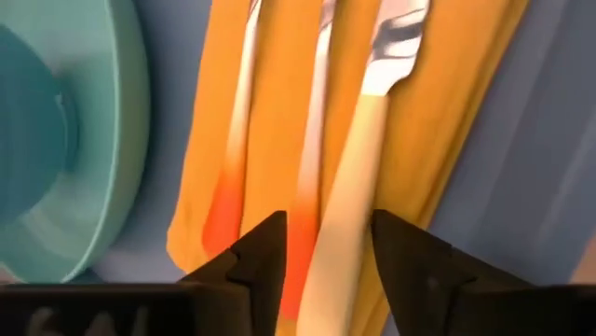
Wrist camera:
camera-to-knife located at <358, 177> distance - 4 inches.
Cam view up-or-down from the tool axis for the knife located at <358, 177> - Up.
